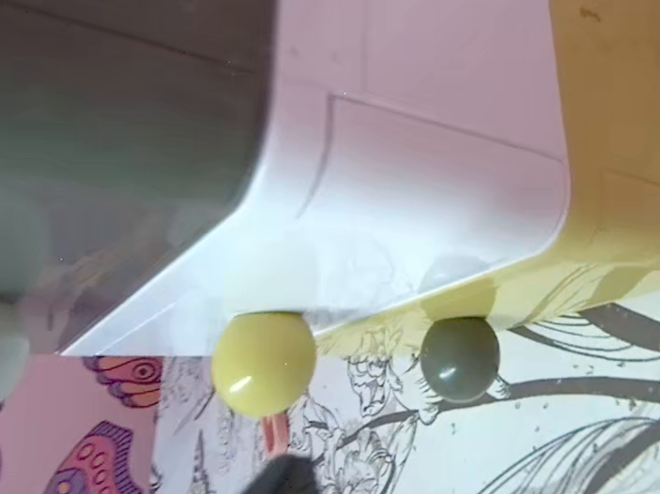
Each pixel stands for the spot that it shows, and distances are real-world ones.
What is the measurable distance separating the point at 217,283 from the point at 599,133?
0.311ft

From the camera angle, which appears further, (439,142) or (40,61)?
(439,142)

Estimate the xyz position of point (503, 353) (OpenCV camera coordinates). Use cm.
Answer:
(7.3, 4.2, 26.6)

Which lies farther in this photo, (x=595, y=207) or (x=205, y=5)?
(x=595, y=207)

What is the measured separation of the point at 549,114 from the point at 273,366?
4.17 inches

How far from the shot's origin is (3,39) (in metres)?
0.09

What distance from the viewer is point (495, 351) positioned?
227 mm

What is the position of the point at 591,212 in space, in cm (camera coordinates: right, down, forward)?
(6.1, -0.7, 14.0)

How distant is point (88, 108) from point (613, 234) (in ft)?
0.37

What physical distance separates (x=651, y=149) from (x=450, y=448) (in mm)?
177

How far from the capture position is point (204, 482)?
0.58 metres

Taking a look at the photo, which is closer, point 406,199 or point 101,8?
point 101,8

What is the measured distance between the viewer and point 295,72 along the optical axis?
0.11 meters

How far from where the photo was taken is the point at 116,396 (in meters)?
0.80

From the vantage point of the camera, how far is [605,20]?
0.514 ft

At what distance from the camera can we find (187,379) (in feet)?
2.17

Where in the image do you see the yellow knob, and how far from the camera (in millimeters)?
(263, 375), 198 millimeters

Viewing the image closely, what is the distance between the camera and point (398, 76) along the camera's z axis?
117 mm

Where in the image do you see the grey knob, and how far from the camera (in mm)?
[460, 356], 224 mm
